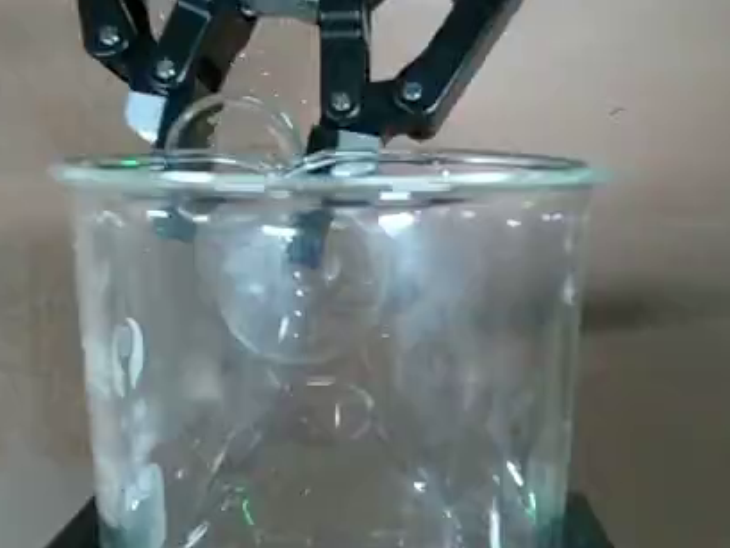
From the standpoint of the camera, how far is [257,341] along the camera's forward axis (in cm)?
17.1

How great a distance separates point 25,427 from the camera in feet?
1.07

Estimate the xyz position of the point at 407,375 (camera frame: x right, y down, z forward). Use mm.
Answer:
(12, 28, 188)

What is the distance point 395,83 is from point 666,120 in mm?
295

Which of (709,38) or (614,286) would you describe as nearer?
(614,286)

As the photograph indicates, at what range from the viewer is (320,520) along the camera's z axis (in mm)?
176

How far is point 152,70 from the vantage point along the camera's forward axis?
0.17m

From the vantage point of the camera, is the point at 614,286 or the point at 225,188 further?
the point at 614,286

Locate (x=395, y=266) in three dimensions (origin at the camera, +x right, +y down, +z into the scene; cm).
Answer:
(0.8, -0.2, 17.8)

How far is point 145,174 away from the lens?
0.528 feet

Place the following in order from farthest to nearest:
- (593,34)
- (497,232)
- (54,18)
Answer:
(593,34) → (54,18) → (497,232)

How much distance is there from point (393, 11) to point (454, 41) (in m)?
0.24

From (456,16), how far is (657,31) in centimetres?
30.0

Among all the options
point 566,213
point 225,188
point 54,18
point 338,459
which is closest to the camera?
point 225,188

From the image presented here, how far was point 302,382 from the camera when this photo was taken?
17.8 cm

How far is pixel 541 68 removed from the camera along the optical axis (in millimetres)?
399

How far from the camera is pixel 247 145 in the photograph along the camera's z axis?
1.201 feet

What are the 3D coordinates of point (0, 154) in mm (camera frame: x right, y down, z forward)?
(-181, -59, 347)

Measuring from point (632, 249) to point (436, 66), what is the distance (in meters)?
0.26

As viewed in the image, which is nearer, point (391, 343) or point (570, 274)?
point (391, 343)

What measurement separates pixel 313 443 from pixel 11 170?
0.822ft

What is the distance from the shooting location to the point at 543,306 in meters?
0.23
